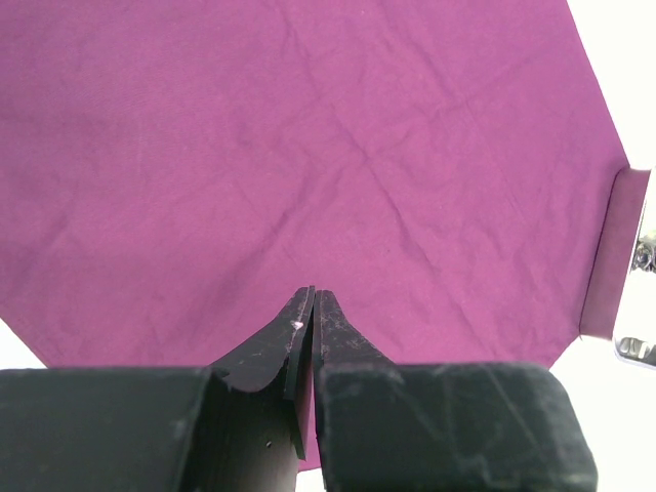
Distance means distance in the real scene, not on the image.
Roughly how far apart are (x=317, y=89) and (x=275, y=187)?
0.305ft

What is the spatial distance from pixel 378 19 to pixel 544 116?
0.696 feet

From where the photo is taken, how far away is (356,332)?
0.096 metres

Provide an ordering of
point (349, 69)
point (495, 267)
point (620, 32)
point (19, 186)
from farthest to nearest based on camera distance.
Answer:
1. point (620, 32)
2. point (495, 267)
3. point (349, 69)
4. point (19, 186)

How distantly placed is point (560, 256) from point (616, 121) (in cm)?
18.0

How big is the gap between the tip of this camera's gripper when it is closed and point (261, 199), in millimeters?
202

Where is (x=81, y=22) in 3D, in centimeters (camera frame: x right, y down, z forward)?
(-17.9, -16.5, 28.4)

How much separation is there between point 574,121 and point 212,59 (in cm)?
39.2

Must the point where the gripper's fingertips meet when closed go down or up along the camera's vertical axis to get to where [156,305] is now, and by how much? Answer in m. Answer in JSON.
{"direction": "down", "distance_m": 0.026}

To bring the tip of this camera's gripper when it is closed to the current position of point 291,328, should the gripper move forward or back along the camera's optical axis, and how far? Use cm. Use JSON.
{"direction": "back", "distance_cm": 4.7}

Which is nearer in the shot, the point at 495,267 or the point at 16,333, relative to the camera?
the point at 16,333

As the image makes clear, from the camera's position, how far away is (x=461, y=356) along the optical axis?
0.414 metres

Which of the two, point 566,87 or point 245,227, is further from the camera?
point 566,87

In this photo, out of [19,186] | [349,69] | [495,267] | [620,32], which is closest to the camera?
[19,186]

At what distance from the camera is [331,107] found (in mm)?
352

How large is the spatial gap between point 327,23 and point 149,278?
0.261 m

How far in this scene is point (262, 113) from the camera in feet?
1.089

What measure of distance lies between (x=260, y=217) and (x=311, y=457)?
284 mm

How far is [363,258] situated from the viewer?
0.370 m

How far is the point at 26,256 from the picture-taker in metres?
0.279

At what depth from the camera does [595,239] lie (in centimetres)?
47.0

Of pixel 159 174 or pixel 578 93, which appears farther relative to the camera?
pixel 578 93

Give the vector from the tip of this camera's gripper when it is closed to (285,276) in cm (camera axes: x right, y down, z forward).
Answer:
(-3.3, 0.5, 19.6)

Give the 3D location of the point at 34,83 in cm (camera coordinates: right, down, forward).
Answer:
(-20.7, -11.7, 27.7)

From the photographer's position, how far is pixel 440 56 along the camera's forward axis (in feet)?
1.263

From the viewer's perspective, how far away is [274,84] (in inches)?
13.15

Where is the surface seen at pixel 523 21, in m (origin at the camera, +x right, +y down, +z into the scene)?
(0.202, -0.242, 0.416)
